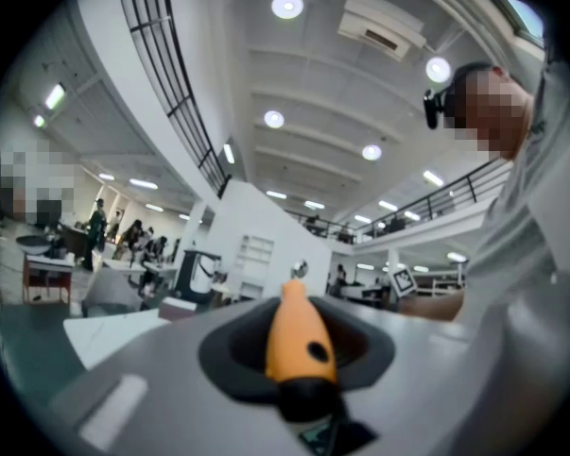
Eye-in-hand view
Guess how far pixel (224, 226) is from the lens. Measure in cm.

424.2 centimetres

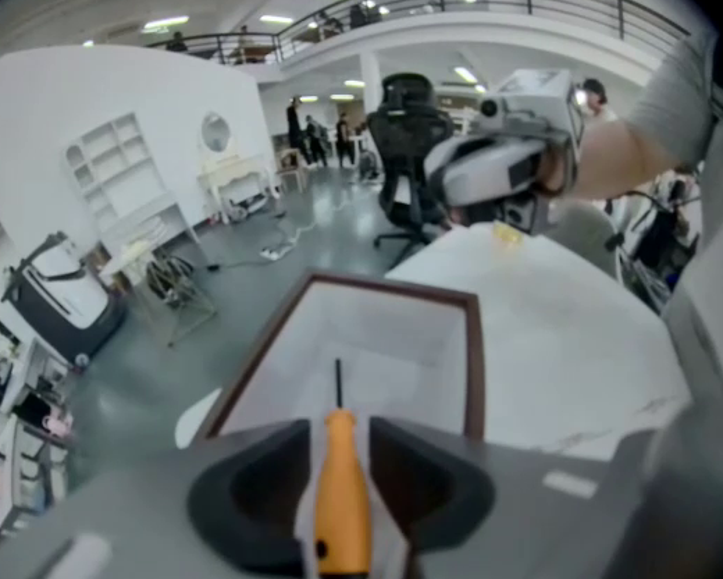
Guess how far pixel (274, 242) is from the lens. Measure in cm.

201.5 centimetres

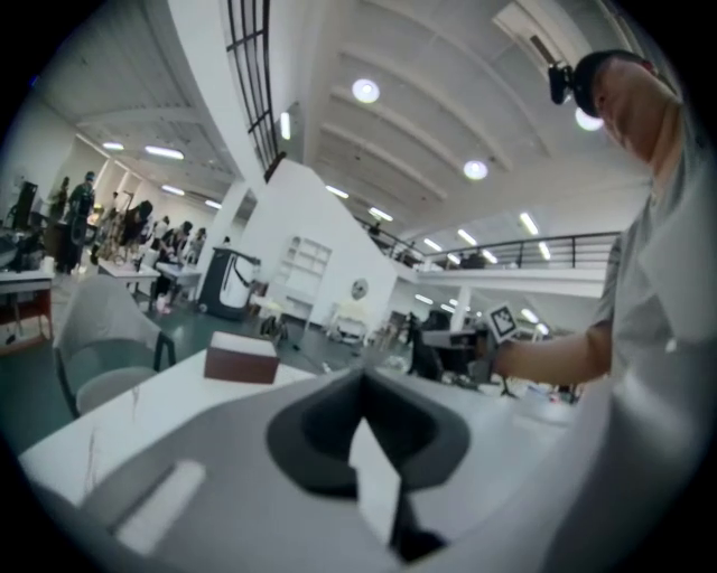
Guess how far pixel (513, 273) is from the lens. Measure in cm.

294.1 centimetres

